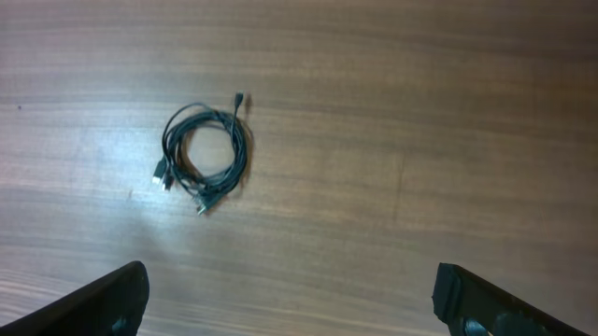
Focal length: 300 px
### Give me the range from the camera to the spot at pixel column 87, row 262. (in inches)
16.7 in.

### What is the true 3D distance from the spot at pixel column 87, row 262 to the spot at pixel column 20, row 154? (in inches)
8.5 in.

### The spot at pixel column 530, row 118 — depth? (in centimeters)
40.3 cm.

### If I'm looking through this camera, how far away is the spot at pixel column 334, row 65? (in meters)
0.448 m.

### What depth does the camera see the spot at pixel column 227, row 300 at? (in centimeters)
39.4 cm.

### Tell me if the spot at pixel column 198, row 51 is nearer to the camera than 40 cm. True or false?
False.

